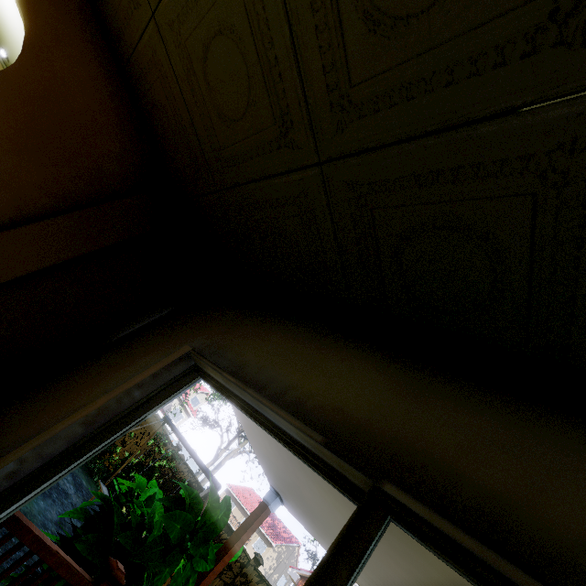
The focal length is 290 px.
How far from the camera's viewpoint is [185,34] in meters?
1.57

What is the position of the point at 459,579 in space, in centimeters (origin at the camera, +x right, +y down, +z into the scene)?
(88, 151, 154)

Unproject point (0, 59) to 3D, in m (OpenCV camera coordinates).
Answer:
(-5.16, -4.11, 5.17)

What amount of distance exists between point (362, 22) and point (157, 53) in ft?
4.93

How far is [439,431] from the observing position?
3.22 ft

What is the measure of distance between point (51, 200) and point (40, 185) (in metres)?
0.11

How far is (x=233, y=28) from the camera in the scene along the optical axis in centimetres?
133

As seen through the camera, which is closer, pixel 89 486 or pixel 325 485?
pixel 325 485

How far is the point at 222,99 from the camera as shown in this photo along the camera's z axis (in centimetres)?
160

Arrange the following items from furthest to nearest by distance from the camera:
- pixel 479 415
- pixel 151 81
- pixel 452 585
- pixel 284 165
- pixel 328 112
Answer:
pixel 151 81
pixel 452 585
pixel 284 165
pixel 328 112
pixel 479 415

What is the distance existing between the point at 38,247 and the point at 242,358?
1.70 meters

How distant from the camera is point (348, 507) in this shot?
2.24 m

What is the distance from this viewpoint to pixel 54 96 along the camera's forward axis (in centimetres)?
205

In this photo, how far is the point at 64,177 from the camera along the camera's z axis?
7.03 feet

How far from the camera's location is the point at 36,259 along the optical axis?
207 cm

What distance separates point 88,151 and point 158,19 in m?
1.07

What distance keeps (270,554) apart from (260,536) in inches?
102

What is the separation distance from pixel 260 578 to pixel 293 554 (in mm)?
47984

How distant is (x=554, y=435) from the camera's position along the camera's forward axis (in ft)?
2.87

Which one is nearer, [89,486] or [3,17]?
[3,17]

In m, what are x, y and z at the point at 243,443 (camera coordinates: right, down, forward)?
(-9.36, 28.24, 54.94)

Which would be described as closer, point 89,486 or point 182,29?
point 182,29

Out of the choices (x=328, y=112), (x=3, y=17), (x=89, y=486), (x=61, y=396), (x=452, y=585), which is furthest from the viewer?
(x=89, y=486)
